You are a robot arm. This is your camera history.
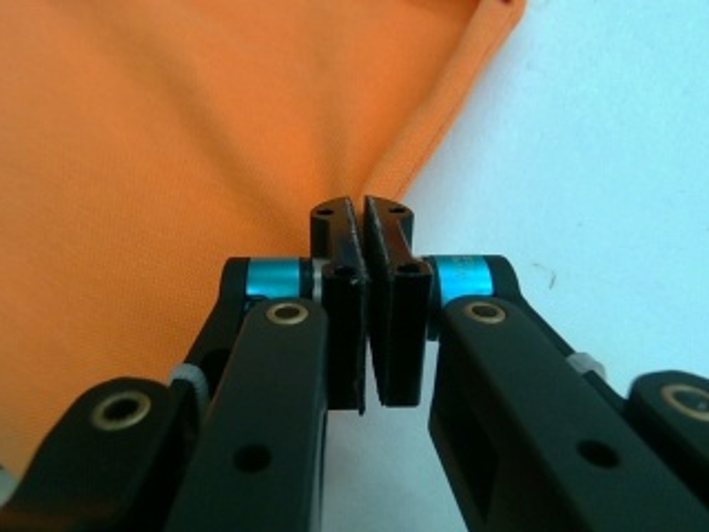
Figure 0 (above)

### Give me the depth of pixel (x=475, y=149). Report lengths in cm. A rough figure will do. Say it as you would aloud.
sixteen centimetres

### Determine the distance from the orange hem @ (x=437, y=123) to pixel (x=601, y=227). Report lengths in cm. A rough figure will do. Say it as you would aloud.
six centimetres

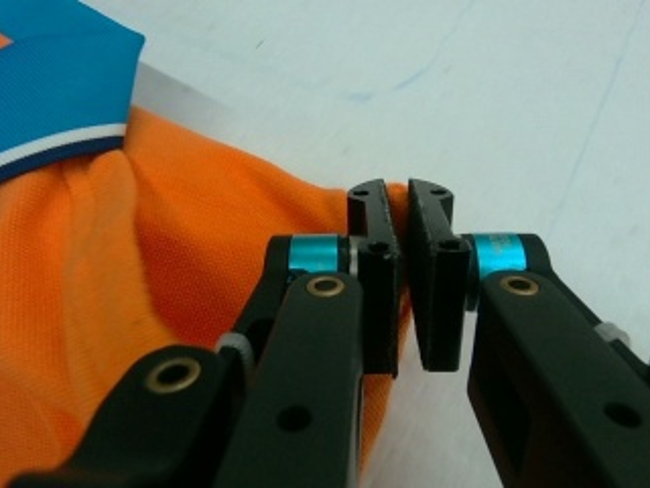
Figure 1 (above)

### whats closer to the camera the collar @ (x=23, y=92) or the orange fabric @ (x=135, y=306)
the orange fabric

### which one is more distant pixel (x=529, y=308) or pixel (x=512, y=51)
pixel (x=512, y=51)

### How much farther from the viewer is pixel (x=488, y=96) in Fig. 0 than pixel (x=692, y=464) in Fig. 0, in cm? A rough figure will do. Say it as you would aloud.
twelve centimetres

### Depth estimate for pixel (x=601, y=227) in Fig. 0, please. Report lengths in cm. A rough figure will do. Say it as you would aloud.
fifteen centimetres

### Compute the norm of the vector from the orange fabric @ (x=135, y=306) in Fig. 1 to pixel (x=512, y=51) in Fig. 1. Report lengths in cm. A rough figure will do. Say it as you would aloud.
eighteen centimetres

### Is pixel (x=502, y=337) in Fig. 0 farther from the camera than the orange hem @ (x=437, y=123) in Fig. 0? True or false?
false

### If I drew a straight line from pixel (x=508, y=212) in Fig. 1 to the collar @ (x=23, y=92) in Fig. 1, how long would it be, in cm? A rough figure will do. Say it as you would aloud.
eighteen centimetres

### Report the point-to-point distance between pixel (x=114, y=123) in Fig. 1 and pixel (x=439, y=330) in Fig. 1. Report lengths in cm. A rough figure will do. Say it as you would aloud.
fourteen centimetres

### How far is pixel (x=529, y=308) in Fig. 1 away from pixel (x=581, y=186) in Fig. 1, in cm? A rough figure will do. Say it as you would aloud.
eleven centimetres

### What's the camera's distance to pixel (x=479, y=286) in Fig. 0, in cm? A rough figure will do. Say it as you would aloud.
nine centimetres

